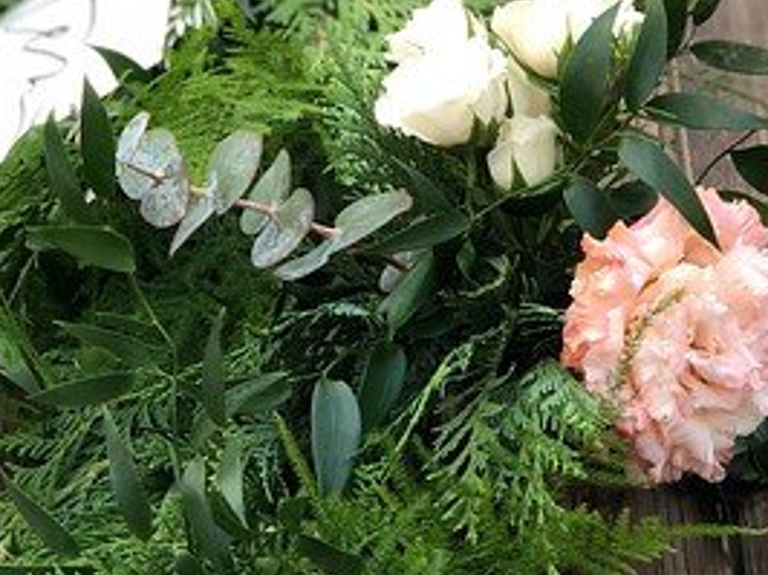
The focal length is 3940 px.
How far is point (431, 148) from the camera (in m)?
1.397
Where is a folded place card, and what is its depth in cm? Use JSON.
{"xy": [50, 50], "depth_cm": 152.5}
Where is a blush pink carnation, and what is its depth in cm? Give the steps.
Location: (682, 333)
Opposite edges: (682, 478), (703, 189)
Apparent size = sqrt((703 - 682)**2 + (478 - 189)**2) = 290 px
Physical size ~ 9.9 cm
Distance from the camera = focal length * physical size / apparent size = 3940 * 9.9 / 290 = 134.5 cm
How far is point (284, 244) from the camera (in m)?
1.387
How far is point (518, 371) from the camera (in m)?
1.394
